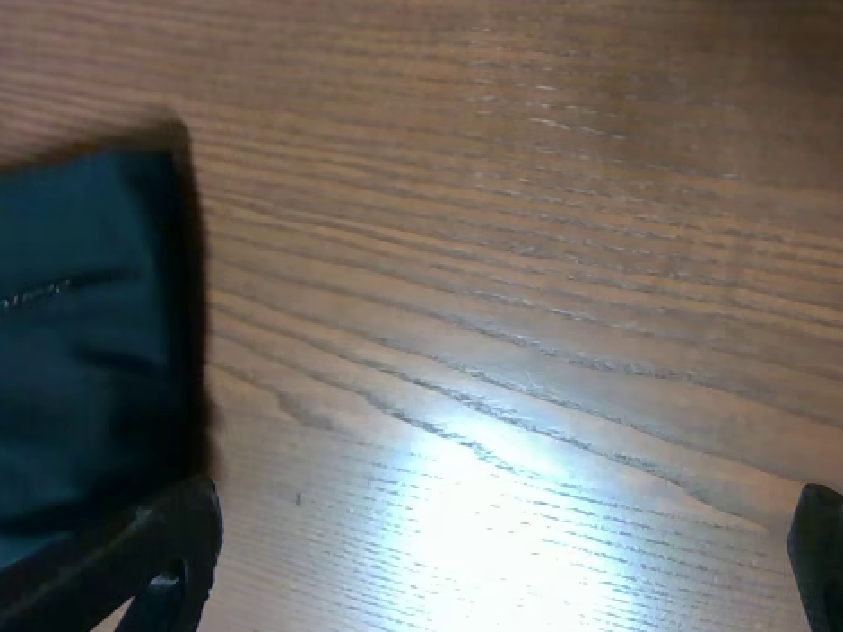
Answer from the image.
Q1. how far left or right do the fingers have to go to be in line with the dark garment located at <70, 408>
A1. Roughly 195 mm left for the dark garment located at <70, 408>.

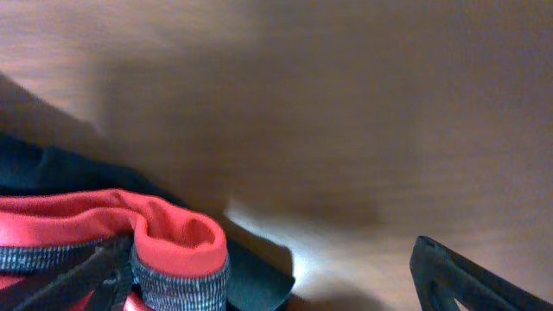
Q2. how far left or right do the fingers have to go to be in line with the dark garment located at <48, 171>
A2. Roughly 75 mm left for the dark garment located at <48, 171>.

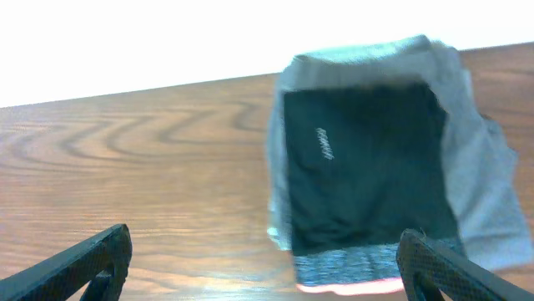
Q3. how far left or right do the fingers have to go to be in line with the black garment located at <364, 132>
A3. Roughly 124 mm right for the black garment located at <364, 132>.

